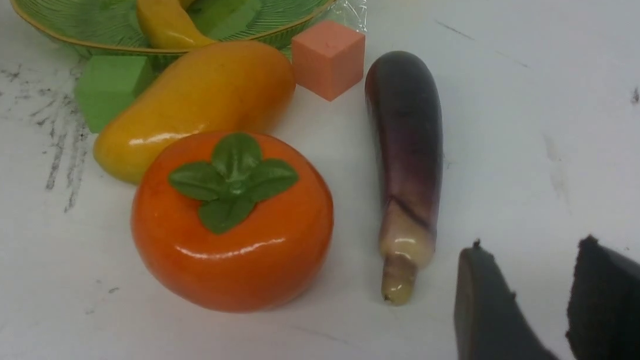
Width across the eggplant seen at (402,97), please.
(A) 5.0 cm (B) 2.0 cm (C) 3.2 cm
C

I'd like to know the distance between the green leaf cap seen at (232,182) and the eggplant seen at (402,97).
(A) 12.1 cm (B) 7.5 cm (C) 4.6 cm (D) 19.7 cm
A

